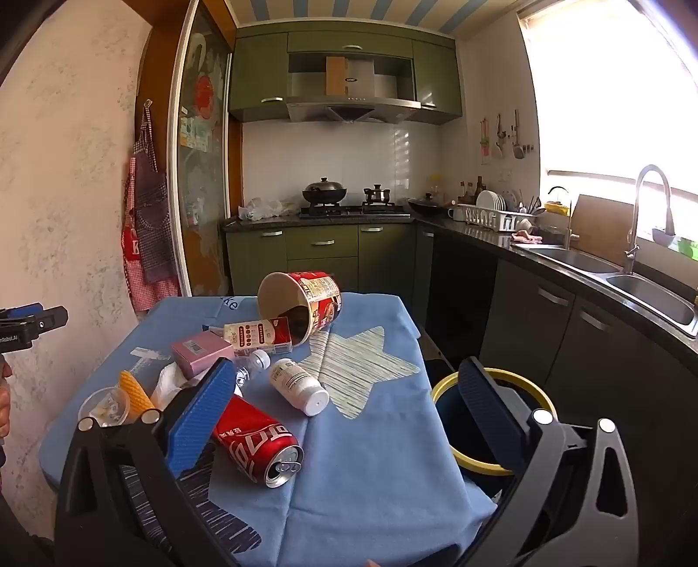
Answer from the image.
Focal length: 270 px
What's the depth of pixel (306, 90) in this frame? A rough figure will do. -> approximately 172 cm
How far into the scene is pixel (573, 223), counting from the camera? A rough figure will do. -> approximately 90 cm
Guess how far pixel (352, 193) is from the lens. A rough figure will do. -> approximately 212 cm
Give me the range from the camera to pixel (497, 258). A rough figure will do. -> approximately 92 cm
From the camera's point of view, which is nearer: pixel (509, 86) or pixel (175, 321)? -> pixel (175, 321)
